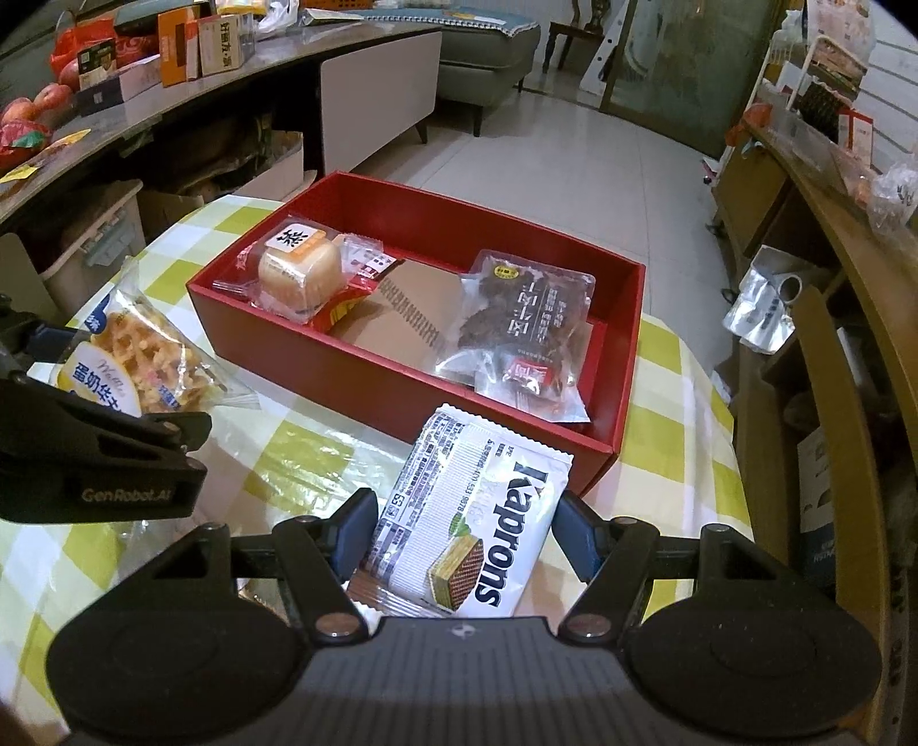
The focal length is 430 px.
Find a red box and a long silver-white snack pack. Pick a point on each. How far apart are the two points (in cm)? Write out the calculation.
Red box: pixel (441, 231), depth ≈ 34.8 cm
Long silver-white snack pack: pixel (460, 535), depth ≈ 12.9 cm
Offset across the image ≈ 18.7 cm
Depth offset = 34.8 − 12.9 = 21.9 cm
Straight-line distance = √(offset across the image² + depth offset²) = √(18.7² + 21.9²) = 28.8 cm
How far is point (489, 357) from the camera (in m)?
0.253
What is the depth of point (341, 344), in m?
0.218
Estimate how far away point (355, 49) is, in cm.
59.6
